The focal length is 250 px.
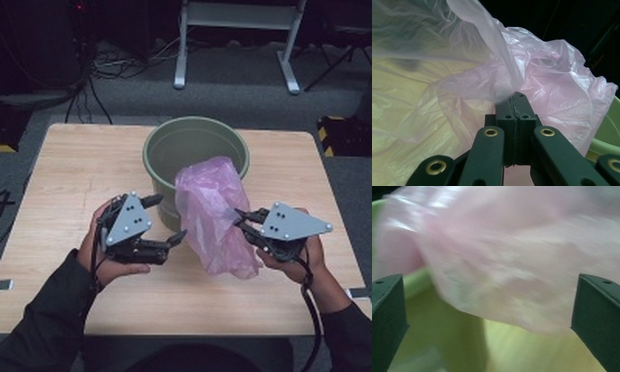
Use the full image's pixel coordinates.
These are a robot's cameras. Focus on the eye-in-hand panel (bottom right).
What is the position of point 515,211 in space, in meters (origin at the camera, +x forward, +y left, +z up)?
(0.132, -0.010, 0.036)

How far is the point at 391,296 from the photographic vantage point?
0.274 feet

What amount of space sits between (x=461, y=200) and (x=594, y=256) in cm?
7.3

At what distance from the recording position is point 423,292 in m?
0.17

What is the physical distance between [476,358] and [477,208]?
0.19 metres

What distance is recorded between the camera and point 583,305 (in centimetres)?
9.7

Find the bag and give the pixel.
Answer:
(547, 240)

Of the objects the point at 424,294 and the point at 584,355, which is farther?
the point at 584,355

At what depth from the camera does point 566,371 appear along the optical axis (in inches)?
11.91

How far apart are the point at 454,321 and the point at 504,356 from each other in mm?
144

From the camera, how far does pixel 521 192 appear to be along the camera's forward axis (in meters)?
0.14

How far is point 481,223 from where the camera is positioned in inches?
5.10

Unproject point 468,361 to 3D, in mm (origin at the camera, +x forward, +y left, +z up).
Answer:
(255, 30, -87)

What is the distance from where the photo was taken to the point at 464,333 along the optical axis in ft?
0.76

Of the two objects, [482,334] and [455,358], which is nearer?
[455,358]

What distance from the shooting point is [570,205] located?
13.5cm

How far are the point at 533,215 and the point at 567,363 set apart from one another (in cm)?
23.6

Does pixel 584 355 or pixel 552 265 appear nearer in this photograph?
pixel 552 265
